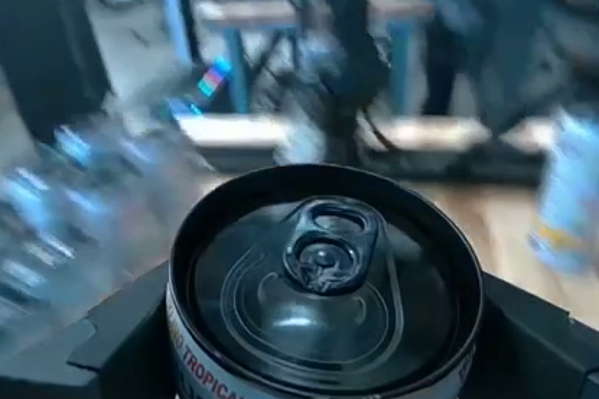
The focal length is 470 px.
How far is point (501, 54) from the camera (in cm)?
19.9
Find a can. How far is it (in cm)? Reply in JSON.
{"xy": [325, 301], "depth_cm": 7.8}
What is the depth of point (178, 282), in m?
0.081
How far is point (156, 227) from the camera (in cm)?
39.9
